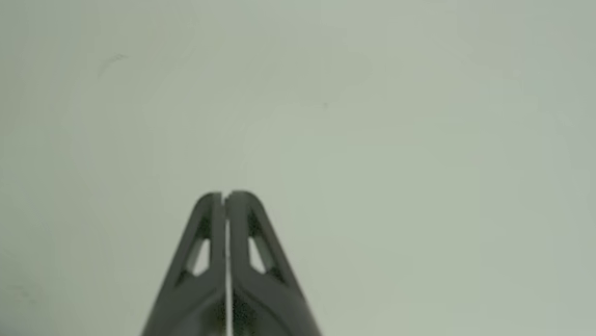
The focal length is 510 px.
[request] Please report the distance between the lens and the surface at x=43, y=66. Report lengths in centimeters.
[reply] 53.6cm
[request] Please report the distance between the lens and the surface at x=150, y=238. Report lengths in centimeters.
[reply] 67.1cm
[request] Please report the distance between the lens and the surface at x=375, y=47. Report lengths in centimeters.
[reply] 57.7cm
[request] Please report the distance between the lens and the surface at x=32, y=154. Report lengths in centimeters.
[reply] 58.8cm
